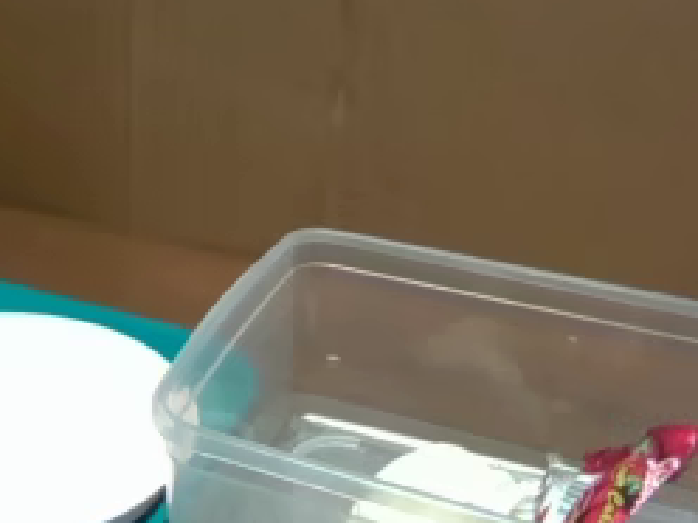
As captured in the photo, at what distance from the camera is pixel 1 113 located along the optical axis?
667 mm

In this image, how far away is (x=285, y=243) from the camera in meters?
0.41

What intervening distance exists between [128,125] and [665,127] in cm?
35.2

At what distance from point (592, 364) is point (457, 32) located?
242mm

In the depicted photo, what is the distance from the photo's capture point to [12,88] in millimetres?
657

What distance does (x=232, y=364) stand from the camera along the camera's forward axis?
34.6cm

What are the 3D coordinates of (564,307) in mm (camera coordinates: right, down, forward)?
(92, 20, 411)

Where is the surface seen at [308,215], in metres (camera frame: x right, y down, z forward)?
(-0.030, -0.032, 0.637)

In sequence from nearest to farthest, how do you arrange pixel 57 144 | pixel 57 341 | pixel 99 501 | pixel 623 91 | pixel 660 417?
pixel 99 501 < pixel 660 417 < pixel 57 341 < pixel 623 91 < pixel 57 144

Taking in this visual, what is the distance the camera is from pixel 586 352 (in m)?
0.42

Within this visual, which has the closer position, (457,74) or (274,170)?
(457,74)

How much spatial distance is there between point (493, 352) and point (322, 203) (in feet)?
0.77

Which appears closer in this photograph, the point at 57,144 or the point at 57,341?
the point at 57,341

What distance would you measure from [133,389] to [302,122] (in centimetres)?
24.4

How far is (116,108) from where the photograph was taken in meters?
0.64

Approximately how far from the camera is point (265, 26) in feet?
1.95

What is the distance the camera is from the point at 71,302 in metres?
0.52

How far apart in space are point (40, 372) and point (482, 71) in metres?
0.32

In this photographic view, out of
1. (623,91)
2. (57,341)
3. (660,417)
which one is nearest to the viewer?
(660,417)

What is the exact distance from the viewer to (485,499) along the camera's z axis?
377 millimetres

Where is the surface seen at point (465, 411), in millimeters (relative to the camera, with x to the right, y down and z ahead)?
(54, 71, 441)

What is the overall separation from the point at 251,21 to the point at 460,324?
10.87 inches

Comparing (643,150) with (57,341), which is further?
(643,150)
